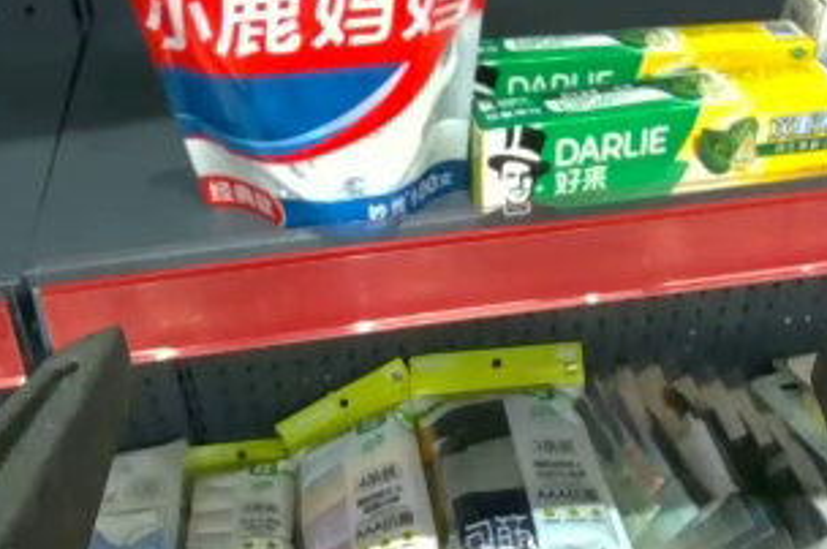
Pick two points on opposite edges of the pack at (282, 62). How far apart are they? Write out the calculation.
True size: about 13.2 cm
Endpoints: (156, 62), (474, 62)
Apparent size = 474 - 156 = 318 px
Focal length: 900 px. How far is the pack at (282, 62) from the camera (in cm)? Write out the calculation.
Distance = focal length * true size / apparent size = 900 * 13.2 / 318 = 37.4 cm
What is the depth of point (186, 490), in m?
0.815
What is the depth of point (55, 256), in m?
0.403
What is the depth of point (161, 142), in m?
0.487
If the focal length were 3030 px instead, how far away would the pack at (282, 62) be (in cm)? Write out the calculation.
Distance = focal length * true size / apparent size = 3030 * 13.2 / 318 = 125.8 cm
